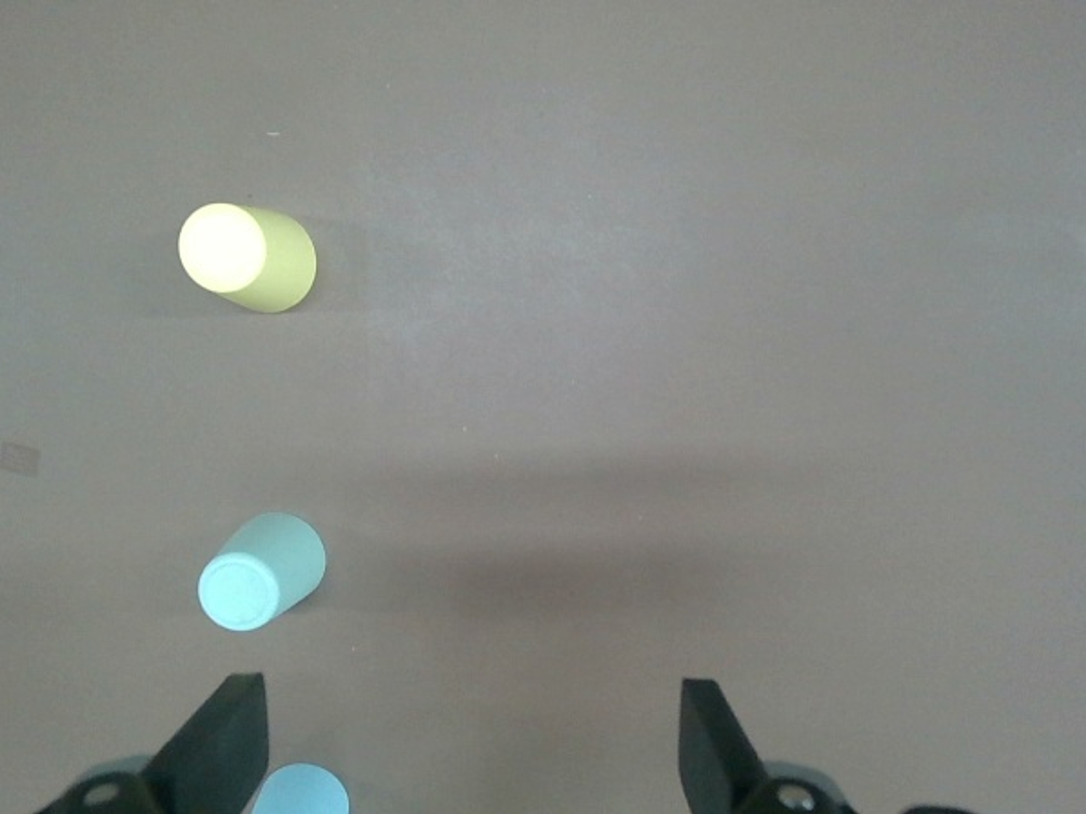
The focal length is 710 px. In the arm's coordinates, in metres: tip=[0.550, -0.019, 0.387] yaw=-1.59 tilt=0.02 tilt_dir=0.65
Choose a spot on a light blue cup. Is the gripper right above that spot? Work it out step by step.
Light blue cup: pixel (271, 564)
Going straight down, the gripper lands at: (514, 463)
Gap right in the image ≈ -0.170 m
Gap up in the image ≈ -0.059 m
Image right, in the arm's axes = (cos(yaw), sin(yaw)) = (cos(-1.59), sin(-1.59)) = (-0.019, -1.000)
Image up, in the arm's axes = (-sin(yaw), cos(yaw)) = (1.000, -0.019)
Move = gap right * image right + gap up * image up = -0.170 * (-0.019, -1.000) + (-0.059) * (1.000, -0.019) = (-0.056, 0.171) m
New position = tip + move = (0.550, -0.019) + (-0.056, 0.171) = (0.494, 0.152) m
Distance to move = sqrt((-0.056)^2 + 0.171^2) = 0.180 m
Lined up (within 0.02 m)? 0.180 >= 0.02, so no
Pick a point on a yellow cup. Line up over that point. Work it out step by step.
Yellow cup: pixel (251, 255)
Going straight down, the gripper lands at: (514, 463)
Gap right in the image ≈ -0.164 m
Gap up in the image ≈ 0.150 m
Image right, in the arm's axes = (cos(yaw), sin(yaw)) = (cos(-1.59), sin(-1.59)) = (-0.019, -1.000)
Image up, in the arm's axes = (-sin(yaw), cos(yaw)) = (1.000, -0.019)
Move = gap right * image right + gap up * image up = -0.164 * (-0.019, -1.000) + 0.150 * (1.000, -0.019) = (0.153, 0.161) m
New position = tip + move = (0.550, -0.019) + (0.153, 0.161) = (0.703, 0.142) m
Distance to move = sqrt(0.153^2 + 0.161^2) = 0.222 m
Lined up to begin with (within 0.02 m)? 0.222 >= 0.02, so no
